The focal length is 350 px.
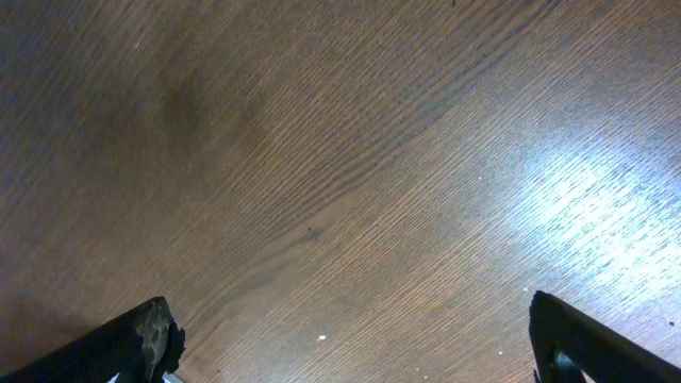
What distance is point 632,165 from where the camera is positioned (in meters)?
0.215

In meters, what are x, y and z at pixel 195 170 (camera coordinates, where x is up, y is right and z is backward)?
(0.013, -0.097, -0.235)

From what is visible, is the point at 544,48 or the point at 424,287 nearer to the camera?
the point at 544,48

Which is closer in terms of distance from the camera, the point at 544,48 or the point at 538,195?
the point at 544,48

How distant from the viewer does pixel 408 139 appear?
0.723 ft

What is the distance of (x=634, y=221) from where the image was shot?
22.4cm

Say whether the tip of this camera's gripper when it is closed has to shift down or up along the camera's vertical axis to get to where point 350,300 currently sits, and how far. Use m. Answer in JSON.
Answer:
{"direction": "down", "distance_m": 0.046}

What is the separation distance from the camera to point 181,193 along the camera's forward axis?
24.0 cm

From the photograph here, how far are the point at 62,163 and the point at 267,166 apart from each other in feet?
0.482

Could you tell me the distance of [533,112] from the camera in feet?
0.693

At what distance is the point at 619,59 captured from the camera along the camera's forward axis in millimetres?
201

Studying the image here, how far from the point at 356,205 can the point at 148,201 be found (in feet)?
0.483

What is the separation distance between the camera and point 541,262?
0.772 ft

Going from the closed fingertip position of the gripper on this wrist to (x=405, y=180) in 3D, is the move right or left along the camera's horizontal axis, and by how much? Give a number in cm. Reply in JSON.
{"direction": "right", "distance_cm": 4.5}

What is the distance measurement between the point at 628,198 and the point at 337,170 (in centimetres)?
18.9

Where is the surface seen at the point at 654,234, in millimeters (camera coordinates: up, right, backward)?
(-29, 209, -225)

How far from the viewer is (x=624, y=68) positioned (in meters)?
0.202

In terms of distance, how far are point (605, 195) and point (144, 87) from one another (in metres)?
0.307

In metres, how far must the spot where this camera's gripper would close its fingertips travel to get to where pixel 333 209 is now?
0.143

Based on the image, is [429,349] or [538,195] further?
[429,349]

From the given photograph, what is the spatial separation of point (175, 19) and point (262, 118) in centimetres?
7.9

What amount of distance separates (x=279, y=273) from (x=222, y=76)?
140mm

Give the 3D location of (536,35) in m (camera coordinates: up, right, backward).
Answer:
(0.091, 0.117, -0.200)

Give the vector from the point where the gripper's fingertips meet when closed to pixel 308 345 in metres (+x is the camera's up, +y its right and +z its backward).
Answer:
(-0.084, -0.022, -0.170)

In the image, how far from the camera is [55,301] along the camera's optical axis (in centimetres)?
27.0
